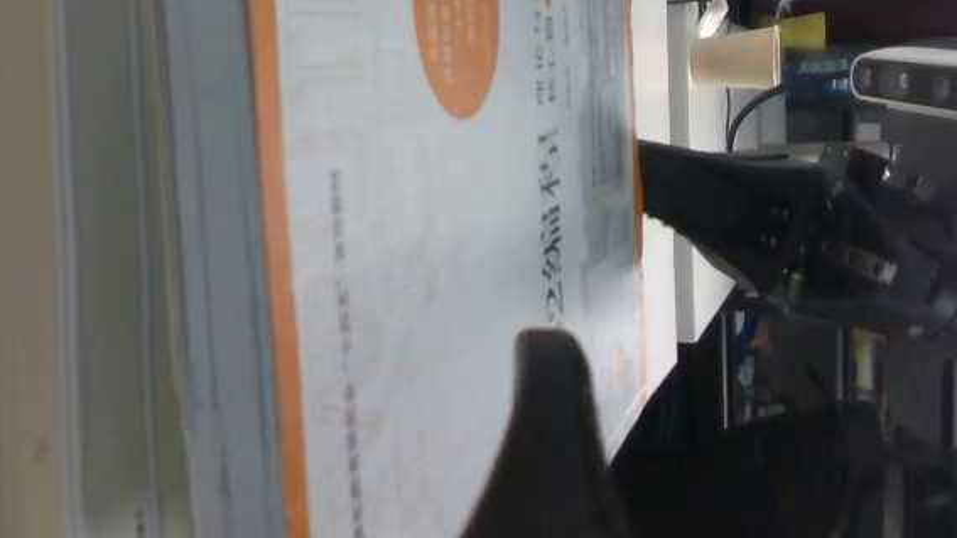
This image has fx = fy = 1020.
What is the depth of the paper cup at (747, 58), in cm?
114.9
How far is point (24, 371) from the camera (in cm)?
25.0
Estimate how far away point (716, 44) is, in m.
1.218
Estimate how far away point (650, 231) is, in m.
0.992
